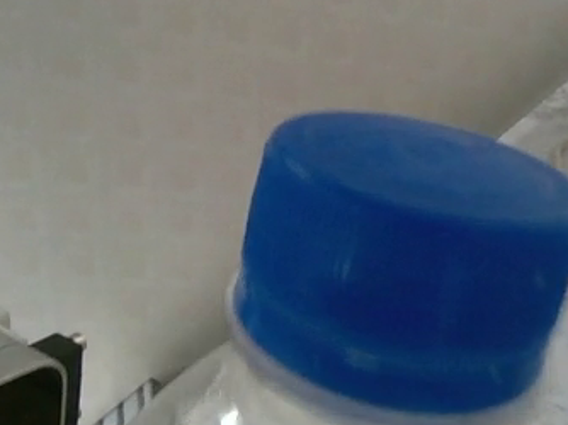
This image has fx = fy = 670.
**Question:** Which has the larger depth value, point (448, 22) or point (534, 417)?
[A] point (534, 417) [B] point (448, 22)
**Answer:** B

**Question:** distance from point (65, 230) to point (485, 16)?
[A] 28cm [B] 47cm
**Answer:** B

**Question:** depth from camera for point (65, 230)
[A] 115cm [B] 65cm [C] 37cm
**Answer:** B

